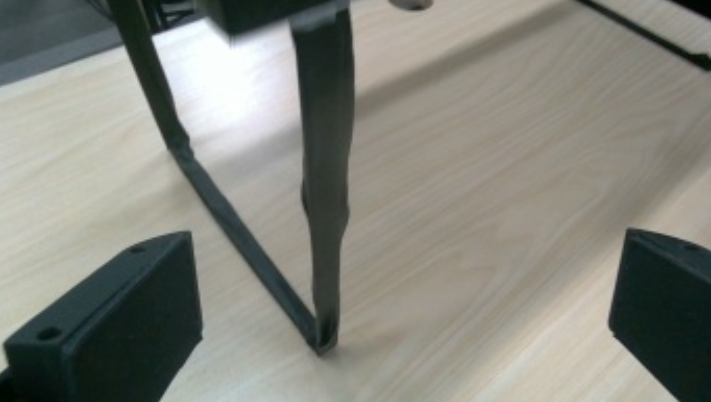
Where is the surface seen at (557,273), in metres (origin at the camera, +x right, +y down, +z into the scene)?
(0.137, 0.050, 0.302)

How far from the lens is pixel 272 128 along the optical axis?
0.36m

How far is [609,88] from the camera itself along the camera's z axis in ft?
1.41

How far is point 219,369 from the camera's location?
0.819ft

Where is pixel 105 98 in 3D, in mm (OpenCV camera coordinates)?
(-203, -83, 372)

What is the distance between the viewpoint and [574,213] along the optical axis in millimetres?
334

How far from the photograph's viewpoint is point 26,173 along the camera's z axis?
320 mm

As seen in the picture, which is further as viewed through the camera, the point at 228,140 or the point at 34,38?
the point at 34,38

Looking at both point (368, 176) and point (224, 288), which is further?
point (368, 176)

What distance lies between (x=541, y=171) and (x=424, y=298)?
6.00 inches

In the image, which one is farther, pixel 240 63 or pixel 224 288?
pixel 240 63

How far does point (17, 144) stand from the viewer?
0.34 metres

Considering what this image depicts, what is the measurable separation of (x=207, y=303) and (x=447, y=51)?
32.4 centimetres

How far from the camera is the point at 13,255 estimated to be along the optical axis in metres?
0.28

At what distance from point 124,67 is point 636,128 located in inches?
17.77

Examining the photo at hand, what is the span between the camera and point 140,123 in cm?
35.8

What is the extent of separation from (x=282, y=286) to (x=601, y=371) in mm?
200

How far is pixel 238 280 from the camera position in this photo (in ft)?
0.93

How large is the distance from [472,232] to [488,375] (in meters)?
0.10

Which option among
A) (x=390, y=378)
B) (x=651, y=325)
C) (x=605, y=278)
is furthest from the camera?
(x=605, y=278)

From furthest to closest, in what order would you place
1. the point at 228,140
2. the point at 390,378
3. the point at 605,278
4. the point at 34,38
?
the point at 34,38 → the point at 228,140 → the point at 605,278 → the point at 390,378

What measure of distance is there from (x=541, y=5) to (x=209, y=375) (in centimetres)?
50.2

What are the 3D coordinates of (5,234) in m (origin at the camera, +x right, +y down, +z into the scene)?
(-0.225, 0.022, 0.291)
